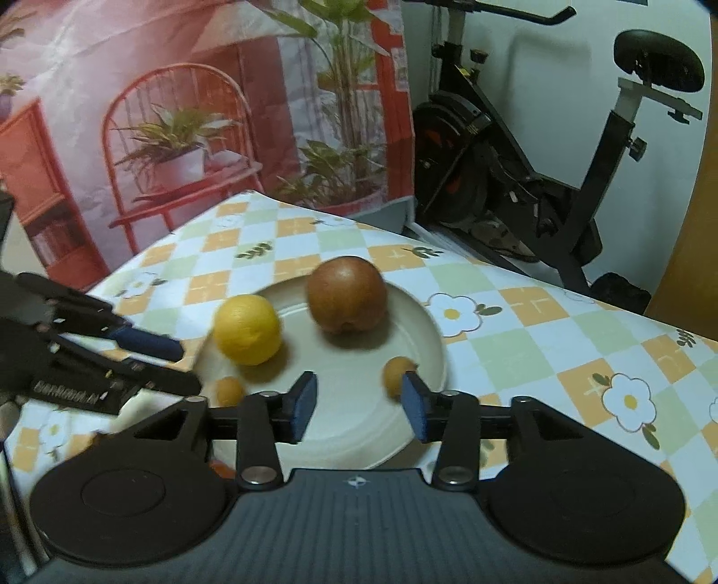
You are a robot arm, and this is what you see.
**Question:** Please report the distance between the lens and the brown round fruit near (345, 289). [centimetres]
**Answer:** around 24.3 centimetres

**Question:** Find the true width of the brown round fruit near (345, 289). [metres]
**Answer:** around 0.061 metres

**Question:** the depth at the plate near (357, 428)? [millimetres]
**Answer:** around 210 millimetres

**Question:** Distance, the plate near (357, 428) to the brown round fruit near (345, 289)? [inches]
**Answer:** around 3.9 inches

